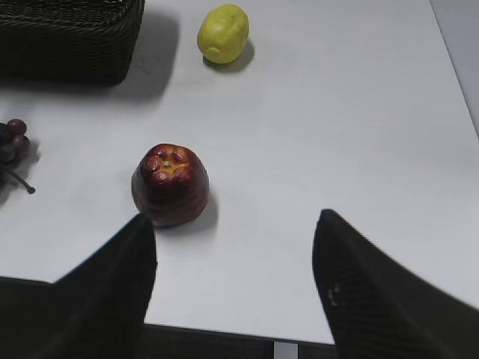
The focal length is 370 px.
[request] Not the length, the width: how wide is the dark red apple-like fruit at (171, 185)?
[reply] Around 7.2cm across.
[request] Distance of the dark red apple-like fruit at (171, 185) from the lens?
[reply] The dark red apple-like fruit at (171, 185) sits about 32.2cm away.
